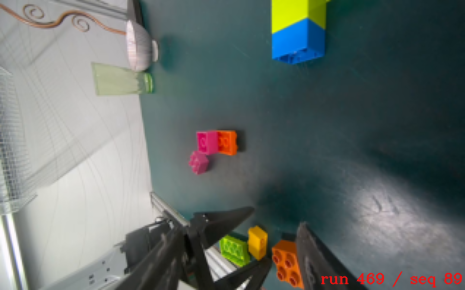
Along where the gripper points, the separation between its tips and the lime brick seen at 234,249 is ten centimetres.
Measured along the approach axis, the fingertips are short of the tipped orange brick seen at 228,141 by fourteen centimetres.
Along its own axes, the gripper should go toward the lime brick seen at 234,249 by one centimetre left and seventeen centimetres down.
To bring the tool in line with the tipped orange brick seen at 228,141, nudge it left.
